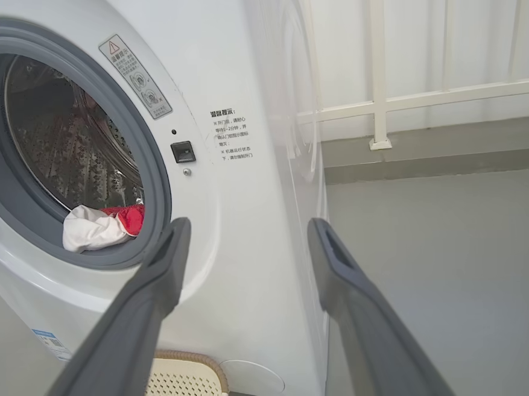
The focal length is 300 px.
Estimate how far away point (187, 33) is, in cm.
22.2
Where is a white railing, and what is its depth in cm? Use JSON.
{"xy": [329, 111], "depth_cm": 99.0}
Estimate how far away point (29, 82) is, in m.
0.472
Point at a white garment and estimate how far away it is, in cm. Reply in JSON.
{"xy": [93, 231], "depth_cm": 44.2}
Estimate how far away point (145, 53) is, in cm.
25.3
